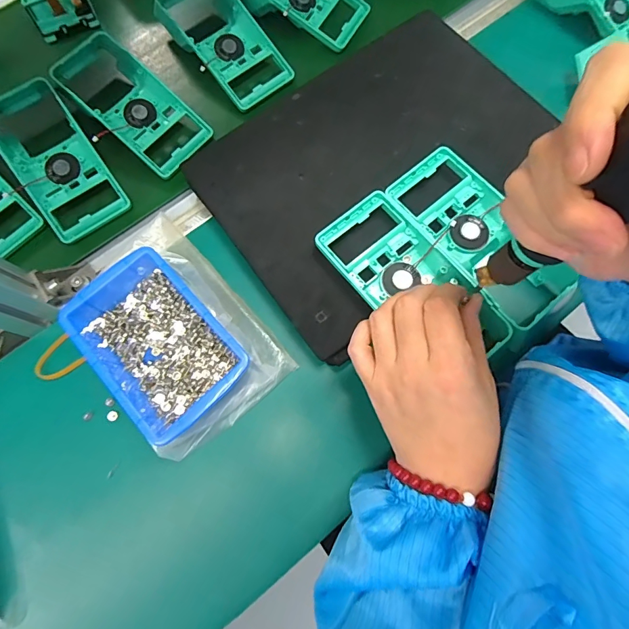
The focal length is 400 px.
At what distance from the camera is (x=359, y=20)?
47.0 centimetres

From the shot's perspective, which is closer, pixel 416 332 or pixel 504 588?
pixel 504 588

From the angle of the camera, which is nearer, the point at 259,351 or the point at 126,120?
the point at 259,351

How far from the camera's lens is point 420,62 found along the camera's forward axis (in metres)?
0.411

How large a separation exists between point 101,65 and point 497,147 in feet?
1.596

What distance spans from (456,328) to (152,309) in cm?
26.9

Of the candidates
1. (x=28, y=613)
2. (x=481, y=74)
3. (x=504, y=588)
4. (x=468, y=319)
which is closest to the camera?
(x=504, y=588)

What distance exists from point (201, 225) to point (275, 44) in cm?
23.9

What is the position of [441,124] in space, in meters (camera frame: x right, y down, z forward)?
(0.132, -0.199, 0.405)

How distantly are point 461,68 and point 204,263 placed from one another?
344 mm

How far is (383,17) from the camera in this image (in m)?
0.510

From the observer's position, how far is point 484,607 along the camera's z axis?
0.200 metres

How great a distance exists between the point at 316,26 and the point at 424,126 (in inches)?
7.65

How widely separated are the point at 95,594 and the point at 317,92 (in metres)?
0.507

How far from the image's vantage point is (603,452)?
0.694 feet

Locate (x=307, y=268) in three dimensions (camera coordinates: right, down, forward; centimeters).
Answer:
(-0.7, -4.3, 35.5)

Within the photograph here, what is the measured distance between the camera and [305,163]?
390 mm

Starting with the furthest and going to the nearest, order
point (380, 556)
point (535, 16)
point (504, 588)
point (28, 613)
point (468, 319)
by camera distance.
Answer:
point (535, 16) → point (28, 613) → point (468, 319) → point (380, 556) → point (504, 588)

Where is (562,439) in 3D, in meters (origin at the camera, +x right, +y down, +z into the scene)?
(0.130, 0.064, 0.222)

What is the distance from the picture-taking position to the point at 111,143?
1.382 ft

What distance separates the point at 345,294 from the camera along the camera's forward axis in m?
0.351

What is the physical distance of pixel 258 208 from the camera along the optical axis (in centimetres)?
36.7

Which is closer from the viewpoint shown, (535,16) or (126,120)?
(126,120)
